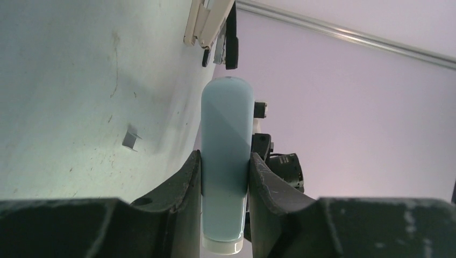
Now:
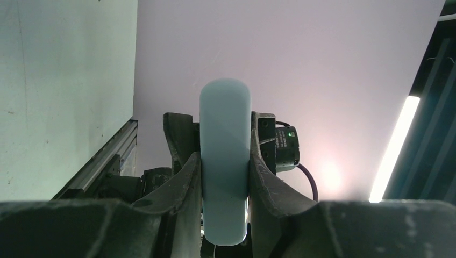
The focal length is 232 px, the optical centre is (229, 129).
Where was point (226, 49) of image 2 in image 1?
hidden
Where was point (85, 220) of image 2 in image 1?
on the gripper
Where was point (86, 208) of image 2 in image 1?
on the gripper
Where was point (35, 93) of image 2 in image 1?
hidden
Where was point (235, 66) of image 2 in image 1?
hidden
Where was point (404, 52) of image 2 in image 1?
[434, 172]
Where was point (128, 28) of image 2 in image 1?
[194, 134]
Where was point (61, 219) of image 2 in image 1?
on the gripper
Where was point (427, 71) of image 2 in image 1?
out of view
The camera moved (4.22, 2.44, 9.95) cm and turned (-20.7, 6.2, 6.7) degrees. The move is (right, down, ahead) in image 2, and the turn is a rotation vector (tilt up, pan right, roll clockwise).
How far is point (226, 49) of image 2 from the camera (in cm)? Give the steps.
Match in image 1: hidden, so can't triangulate
Estimated depth ≈ 68.0 cm
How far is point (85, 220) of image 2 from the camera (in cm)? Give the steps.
Match in image 1: it moves with the camera, so can't triangulate
Estimated depth ≈ 3.2 cm
